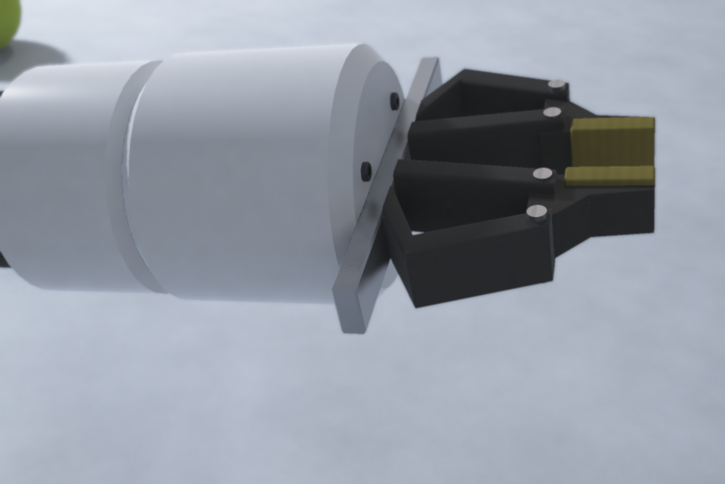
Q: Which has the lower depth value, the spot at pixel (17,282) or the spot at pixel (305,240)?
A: spot at pixel (305,240)
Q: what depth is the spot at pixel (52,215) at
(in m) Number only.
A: 0.247
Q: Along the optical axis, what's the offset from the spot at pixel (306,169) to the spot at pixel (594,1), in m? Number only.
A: 0.656
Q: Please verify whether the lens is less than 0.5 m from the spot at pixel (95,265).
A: Yep.
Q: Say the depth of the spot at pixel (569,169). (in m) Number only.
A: 0.227
